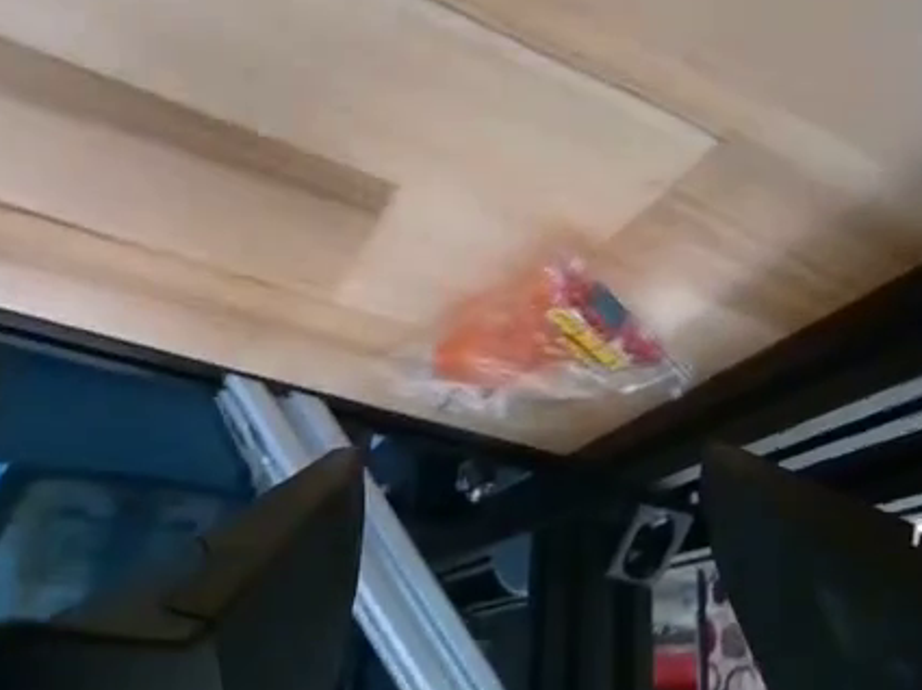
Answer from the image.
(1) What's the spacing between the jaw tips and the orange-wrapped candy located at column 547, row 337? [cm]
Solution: 4.1 centimetres
